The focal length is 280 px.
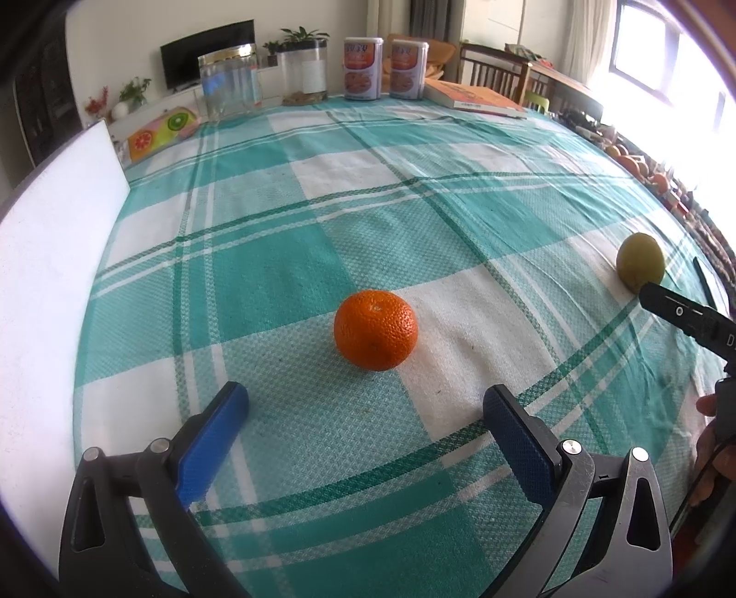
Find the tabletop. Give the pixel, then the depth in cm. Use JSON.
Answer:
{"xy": [321, 193], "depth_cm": 19.9}

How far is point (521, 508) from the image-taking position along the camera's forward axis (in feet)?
0.26

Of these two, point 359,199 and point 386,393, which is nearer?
point 386,393

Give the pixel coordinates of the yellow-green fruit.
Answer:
[640, 267]

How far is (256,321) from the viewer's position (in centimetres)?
13.2

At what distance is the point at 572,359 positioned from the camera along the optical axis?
0.400ft

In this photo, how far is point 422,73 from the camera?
37.1 cm

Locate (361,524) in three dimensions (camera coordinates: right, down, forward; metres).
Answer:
(-0.001, 0.081, 0.082)

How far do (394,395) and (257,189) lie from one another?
0.615 feet

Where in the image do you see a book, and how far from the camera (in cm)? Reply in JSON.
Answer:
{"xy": [474, 97], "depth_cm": 39.7}

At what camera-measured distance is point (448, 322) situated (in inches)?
5.30

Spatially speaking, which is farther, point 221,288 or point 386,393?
point 221,288

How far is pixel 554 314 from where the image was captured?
0.455 ft

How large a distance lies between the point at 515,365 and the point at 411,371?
0.170 feet

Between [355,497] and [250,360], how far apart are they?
74 millimetres

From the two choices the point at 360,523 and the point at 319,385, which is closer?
the point at 360,523

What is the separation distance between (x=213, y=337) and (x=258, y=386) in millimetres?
36

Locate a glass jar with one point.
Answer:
[228,87]

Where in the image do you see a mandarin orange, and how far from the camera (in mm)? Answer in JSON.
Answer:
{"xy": [375, 329], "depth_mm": 102}

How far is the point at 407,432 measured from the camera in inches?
4.11

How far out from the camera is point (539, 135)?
0.37m

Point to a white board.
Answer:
[46,275]

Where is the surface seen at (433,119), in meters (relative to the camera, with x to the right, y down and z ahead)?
(0.098, -0.263, 0.334)
